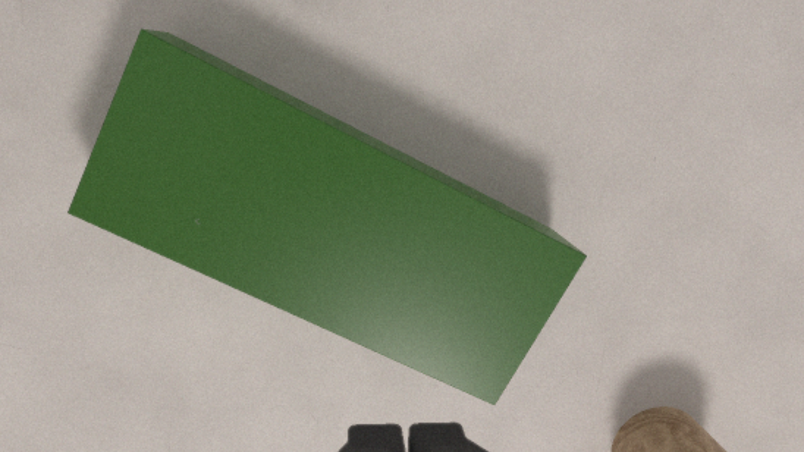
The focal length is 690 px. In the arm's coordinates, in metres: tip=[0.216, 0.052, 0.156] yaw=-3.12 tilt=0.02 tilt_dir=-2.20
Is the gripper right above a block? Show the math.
Block: at (320, 219)
Going straight down, the gripper lands at: (368, 272)
Gap right in the picture ≈ -0.013 m
Gap up in the picture ≈ 0.015 m
Picture right, in the arm's axes = (cos(yaw), sin(yaw)) = (cos(-3.12), sin(-3.12)) = (-1.000, -0.022)
Picture up, in the arm's axes = (-sin(yaw), cos(yaw)) = (0.022, -1.000)
Move = gap right × picture right + gap up × picture up = -0.013 × (-1.000, -0.022) + 0.015 × (0.022, -1.000) = (0.013, -0.015) m
Goal = tip + move = (0.216, 0.052) + (0.013, -0.015) = (0.229, 0.037) m
Length of the move = √(0.013² + (-0.015)²) = 0.01985 m
Lined up (within 0.02 m)? 0.01985 < 0.02, so yes
